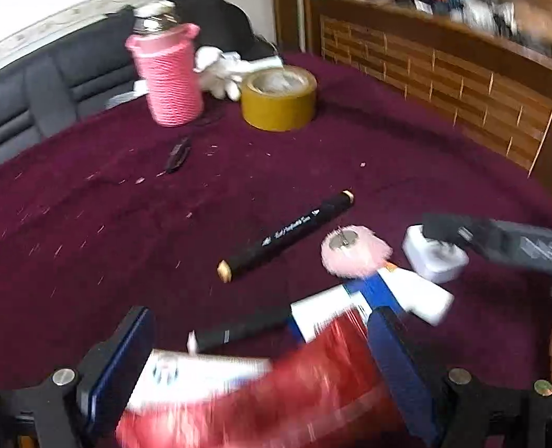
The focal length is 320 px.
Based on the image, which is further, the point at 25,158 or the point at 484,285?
the point at 25,158

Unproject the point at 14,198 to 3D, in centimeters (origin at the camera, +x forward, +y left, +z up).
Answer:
(36.4, 39.2, 3.8)

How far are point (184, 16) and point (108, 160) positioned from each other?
117.5 cm

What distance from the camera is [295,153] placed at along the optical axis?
384 millimetres

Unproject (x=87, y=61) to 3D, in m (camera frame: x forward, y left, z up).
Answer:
(1.035, 0.771, 0.673)

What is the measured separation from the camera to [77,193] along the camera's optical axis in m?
0.35

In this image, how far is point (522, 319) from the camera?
21.1cm

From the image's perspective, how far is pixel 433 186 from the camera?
0.33 metres

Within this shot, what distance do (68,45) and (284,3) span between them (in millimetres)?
1046

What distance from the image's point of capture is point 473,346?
0.20 metres

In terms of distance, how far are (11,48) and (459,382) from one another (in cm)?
173.1

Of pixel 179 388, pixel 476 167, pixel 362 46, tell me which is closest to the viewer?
pixel 179 388

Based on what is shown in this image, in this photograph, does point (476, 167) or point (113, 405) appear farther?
point (476, 167)

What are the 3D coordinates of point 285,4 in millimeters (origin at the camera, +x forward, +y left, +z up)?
(1347, -62, 1104)

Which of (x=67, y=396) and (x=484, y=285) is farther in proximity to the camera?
(x=484, y=285)

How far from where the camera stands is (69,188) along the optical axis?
1.196 feet

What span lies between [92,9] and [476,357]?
5.658 feet

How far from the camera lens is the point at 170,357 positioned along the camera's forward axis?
20.1cm

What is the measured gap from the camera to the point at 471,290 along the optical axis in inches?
9.38

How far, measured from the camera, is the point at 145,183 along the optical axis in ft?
1.18

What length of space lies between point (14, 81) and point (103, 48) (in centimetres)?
40.9

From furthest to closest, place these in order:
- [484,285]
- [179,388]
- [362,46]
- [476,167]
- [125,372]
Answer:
[362,46] → [476,167] → [484,285] → [179,388] → [125,372]

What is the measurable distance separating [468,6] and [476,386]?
1.07 metres
